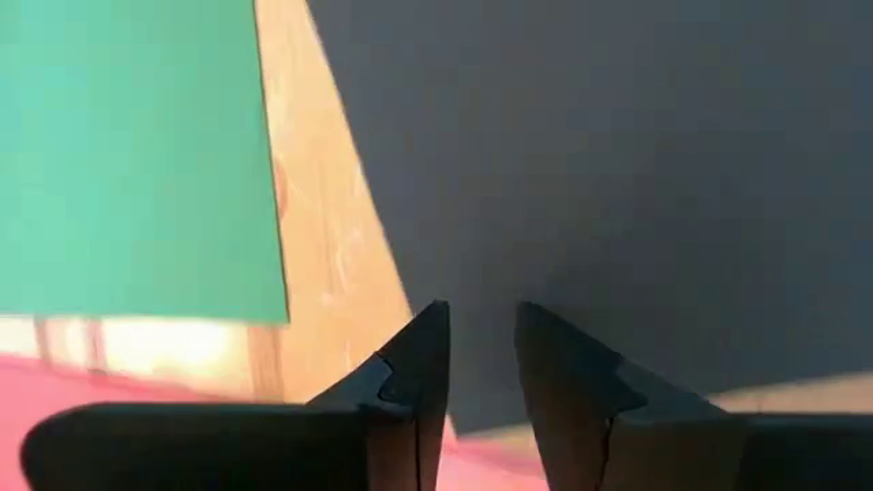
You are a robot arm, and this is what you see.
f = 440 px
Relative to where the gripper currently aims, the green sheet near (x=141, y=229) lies 13.5 cm left and 0.1 cm up.
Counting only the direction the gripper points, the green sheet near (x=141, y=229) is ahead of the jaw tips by 7.8 cm.
